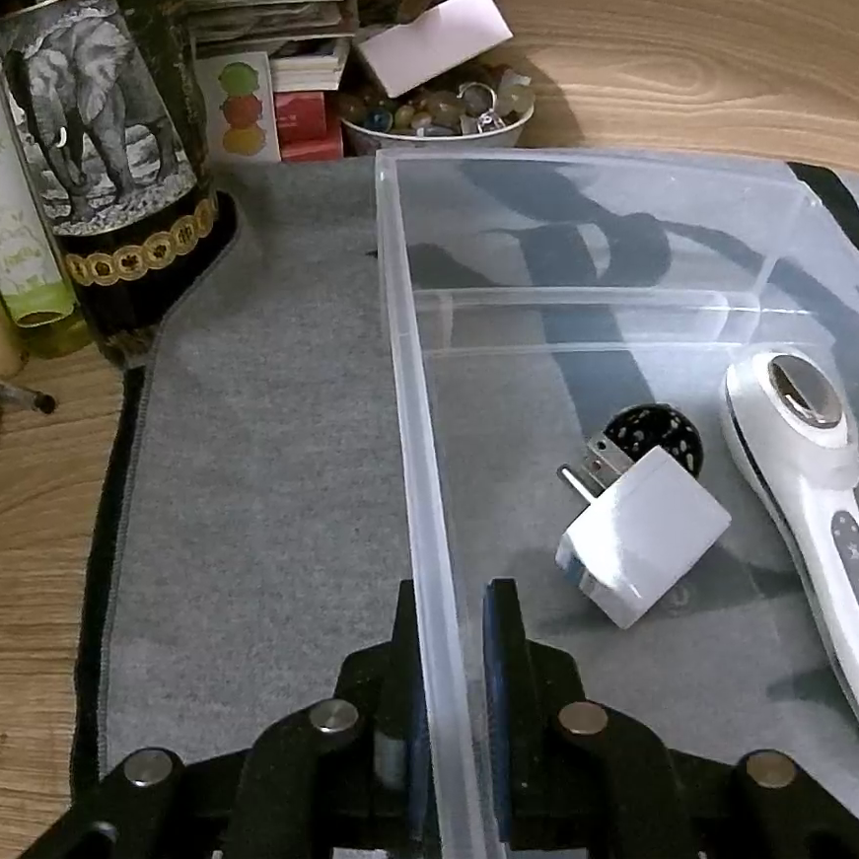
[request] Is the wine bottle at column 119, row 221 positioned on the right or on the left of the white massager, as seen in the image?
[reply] Left.
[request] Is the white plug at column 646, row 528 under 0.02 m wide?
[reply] No.
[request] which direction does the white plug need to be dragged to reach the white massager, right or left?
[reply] Right.
